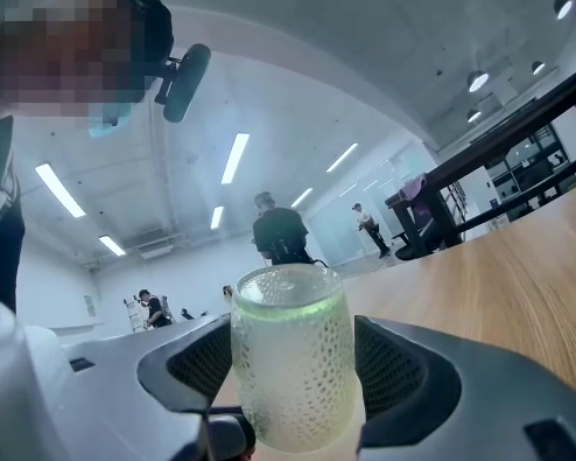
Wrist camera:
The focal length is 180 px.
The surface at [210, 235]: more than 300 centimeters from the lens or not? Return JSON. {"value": true}
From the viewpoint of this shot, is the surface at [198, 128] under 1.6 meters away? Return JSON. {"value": false}
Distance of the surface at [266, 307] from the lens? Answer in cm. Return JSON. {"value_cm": 7.2}
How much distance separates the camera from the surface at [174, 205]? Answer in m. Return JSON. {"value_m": 4.059}
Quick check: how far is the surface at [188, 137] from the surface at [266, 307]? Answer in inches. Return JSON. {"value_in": 141.4}
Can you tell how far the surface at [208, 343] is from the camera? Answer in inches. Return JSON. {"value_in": 2.6}
